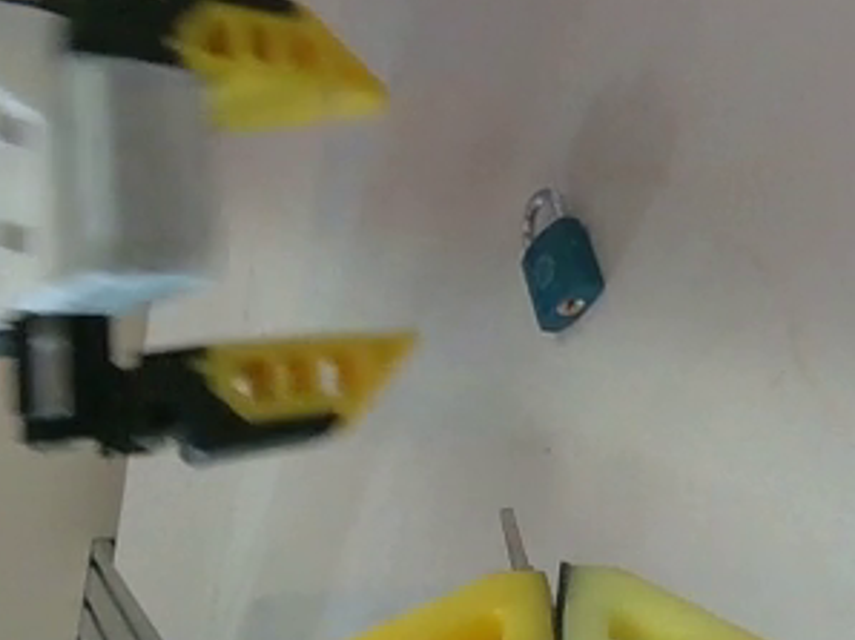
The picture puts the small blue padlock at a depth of 13 in.
